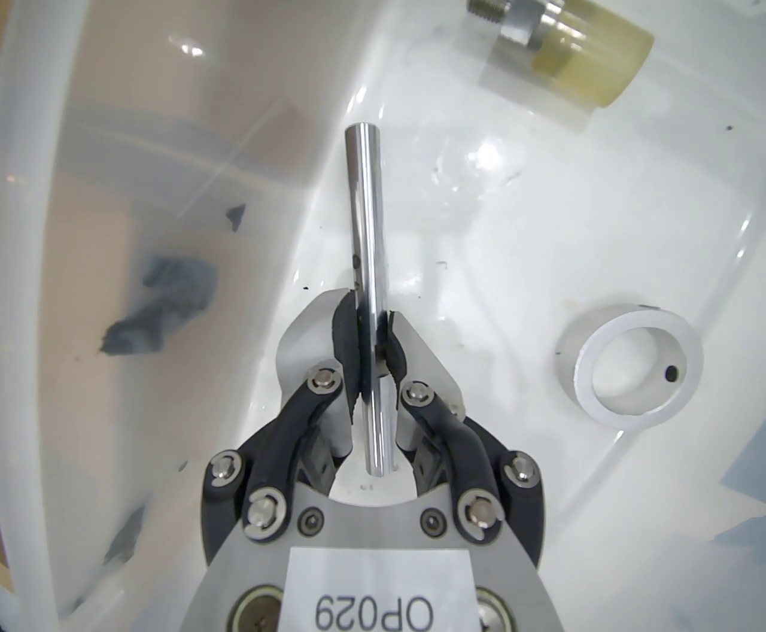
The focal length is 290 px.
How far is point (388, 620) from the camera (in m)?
0.044
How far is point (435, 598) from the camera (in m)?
0.046
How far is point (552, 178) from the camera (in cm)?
10.1
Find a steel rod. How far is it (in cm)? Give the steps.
Position in the image: (364, 227)
Edges: (361, 123), (382, 475)
Apparent span = √((382 − 361)² + (475 − 123)²) = 353 px
True span ≈ 14.9 cm
Distance = focal length × true span / apparent span = 290 × 14.9 / 353 = 12.2 cm
